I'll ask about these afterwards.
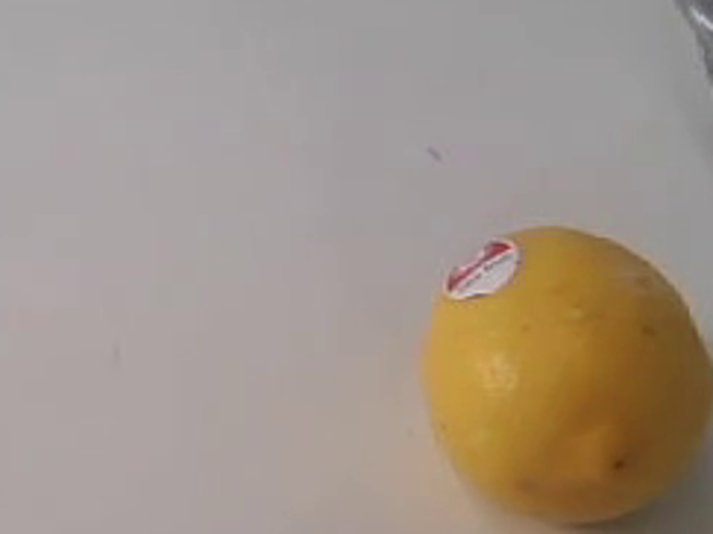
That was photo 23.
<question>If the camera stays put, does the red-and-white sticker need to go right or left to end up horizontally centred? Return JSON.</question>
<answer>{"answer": "left"}</answer>
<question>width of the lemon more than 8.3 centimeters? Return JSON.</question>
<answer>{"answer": false}</answer>
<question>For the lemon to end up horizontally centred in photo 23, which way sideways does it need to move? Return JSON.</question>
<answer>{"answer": "left"}</answer>
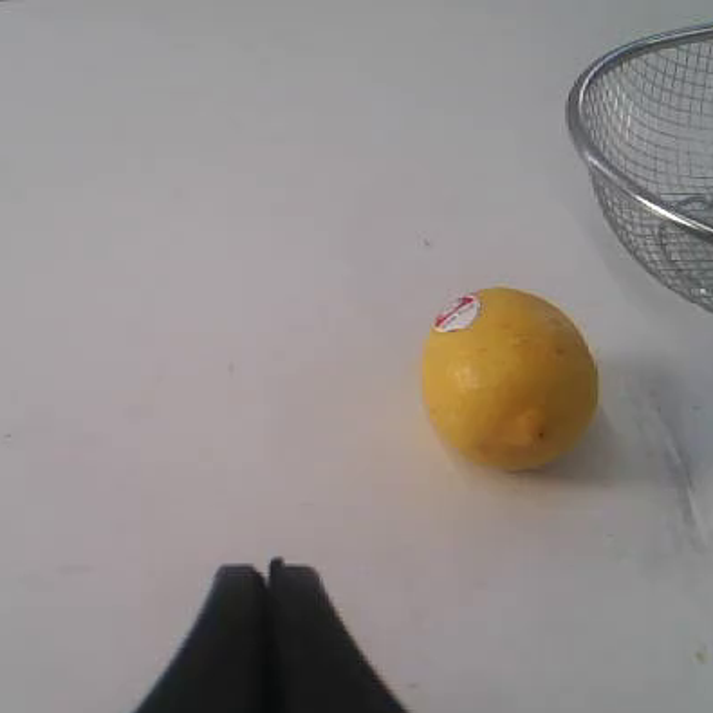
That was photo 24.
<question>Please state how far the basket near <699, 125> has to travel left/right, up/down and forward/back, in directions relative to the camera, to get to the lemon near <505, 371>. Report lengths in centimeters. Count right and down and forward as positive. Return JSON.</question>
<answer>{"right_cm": -13.4, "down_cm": 12.0, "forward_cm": -15.7}</answer>
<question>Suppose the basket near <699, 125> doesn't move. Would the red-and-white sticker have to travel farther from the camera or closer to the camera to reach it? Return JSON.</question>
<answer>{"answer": "farther"}</answer>
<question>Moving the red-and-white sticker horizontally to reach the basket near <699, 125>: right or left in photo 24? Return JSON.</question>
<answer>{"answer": "right"}</answer>
